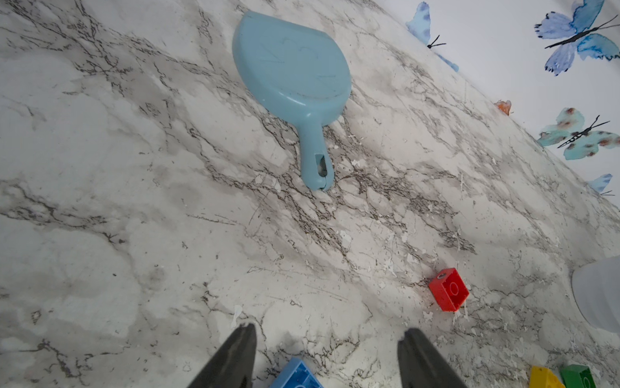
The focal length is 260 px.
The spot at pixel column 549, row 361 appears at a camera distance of 34 cm.
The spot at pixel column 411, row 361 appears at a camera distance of 7 cm.
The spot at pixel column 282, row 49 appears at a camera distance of 29 cm.
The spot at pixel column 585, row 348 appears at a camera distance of 38 cm.
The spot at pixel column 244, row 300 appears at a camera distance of 22 cm.
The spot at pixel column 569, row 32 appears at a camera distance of 38 cm.
